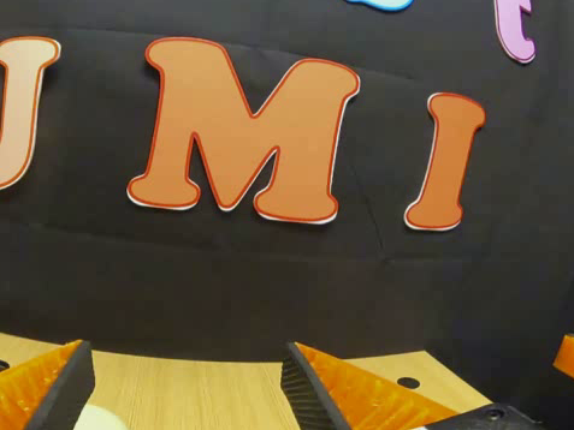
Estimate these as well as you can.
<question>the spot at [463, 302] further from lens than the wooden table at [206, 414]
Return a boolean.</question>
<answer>true</answer>
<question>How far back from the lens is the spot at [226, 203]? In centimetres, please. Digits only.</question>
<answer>63.7</answer>
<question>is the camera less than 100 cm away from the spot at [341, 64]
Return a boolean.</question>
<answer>true</answer>
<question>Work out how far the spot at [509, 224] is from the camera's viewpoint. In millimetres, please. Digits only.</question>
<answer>663</answer>
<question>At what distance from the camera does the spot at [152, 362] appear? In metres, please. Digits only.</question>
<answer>0.742</answer>
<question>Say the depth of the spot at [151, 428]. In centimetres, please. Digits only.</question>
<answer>53.6</answer>
